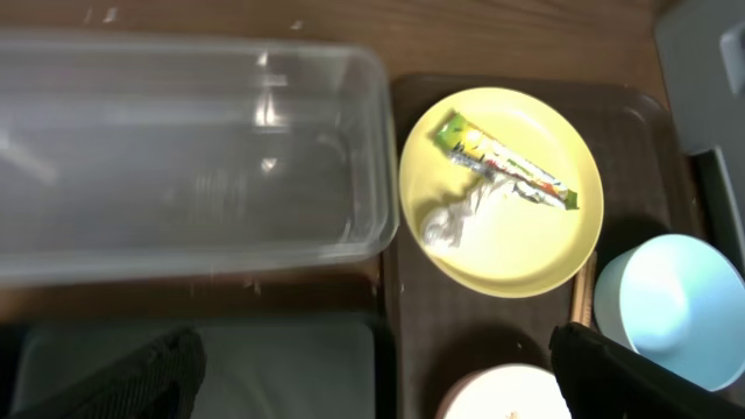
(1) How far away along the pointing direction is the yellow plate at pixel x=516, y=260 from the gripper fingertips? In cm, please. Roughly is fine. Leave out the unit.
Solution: 21
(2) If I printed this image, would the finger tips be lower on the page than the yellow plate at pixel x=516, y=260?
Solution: yes
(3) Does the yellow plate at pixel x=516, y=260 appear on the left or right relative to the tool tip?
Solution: right
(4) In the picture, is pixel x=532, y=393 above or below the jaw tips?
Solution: below
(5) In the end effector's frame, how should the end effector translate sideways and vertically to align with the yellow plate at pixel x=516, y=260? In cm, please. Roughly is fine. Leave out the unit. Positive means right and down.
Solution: (12, 11)
